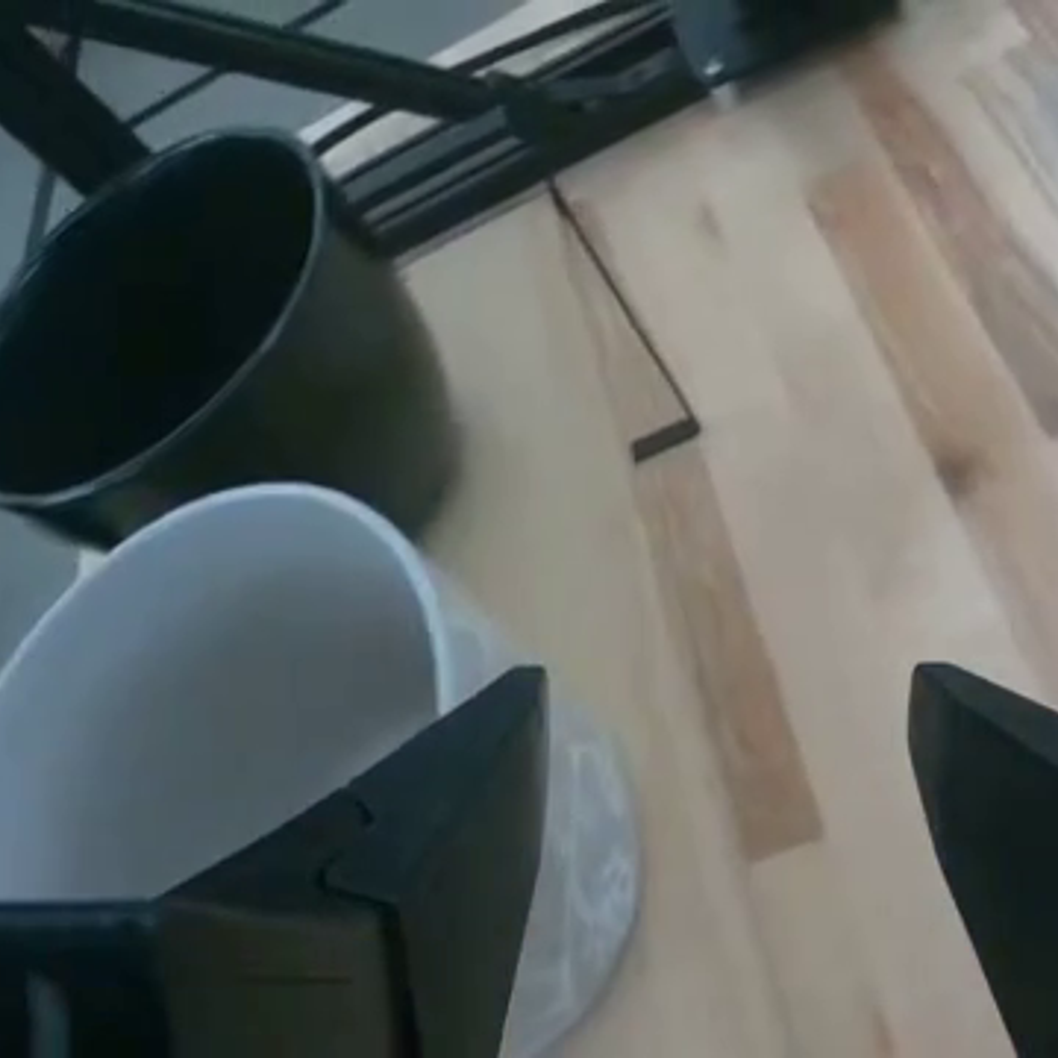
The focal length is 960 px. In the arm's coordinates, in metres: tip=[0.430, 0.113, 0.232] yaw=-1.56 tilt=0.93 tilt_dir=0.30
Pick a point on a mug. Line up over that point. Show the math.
Mug: at (271, 598)
Going straight down, the gripper lands at: (948, 937)
Gap right in the picture ≈ -0.099 m
Gap up in the picture ≈ 0.042 m
Picture right, in the arm's axes = (cos(yaw), sin(yaw)) = (cos(-1.56), sin(-1.56)) = (0.011, -1.000)
Picture up, in the arm's axes = (-sin(yaw), cos(yaw)) = (1.000, 0.011)
Move = gap right × picture right + gap up × picture up = -0.099 × (0.011, -1.000) + 0.042 × (1.000, 0.011) = (0.041, 0.099) m
New position = tip + move = (0.430, 0.113) + (0.041, 0.099) = (0.471, 0.212) m
Distance to move = √(0.041² + 0.099²) = 0.107 m
Already lined up (within 0.02 m)? 0.107 ≥ 0.02, so no
